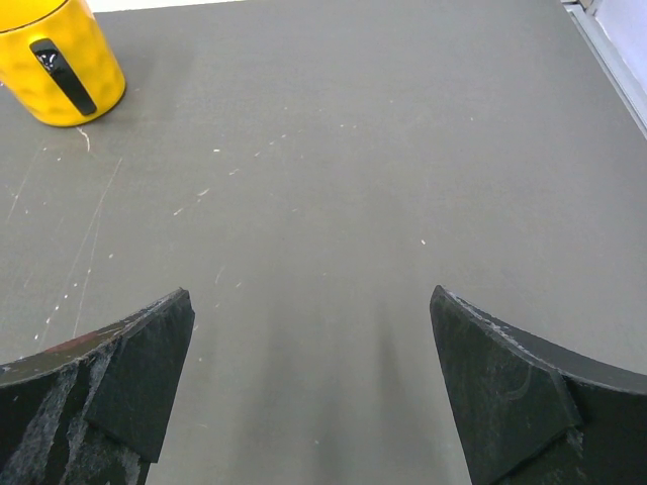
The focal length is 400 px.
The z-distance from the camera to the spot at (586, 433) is 6.5 cm.
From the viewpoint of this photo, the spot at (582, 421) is 6.6 cm away.
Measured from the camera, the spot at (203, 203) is 28.1 cm away.
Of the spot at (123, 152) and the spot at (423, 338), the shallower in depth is the spot at (423, 338).
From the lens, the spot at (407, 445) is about 19.2 cm away.
